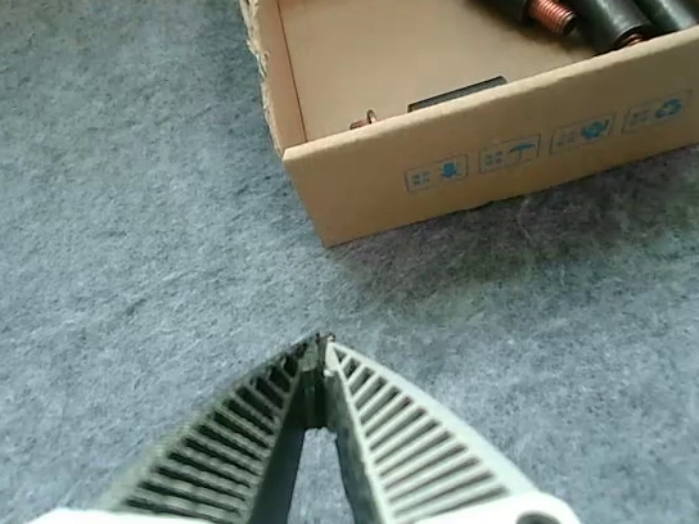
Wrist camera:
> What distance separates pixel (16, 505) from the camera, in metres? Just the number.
0.183
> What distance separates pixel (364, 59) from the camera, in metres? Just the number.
0.240
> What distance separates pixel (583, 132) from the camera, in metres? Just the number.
0.174
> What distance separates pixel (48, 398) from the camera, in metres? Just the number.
0.199
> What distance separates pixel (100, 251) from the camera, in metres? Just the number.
0.225
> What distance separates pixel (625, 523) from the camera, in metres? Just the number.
0.146
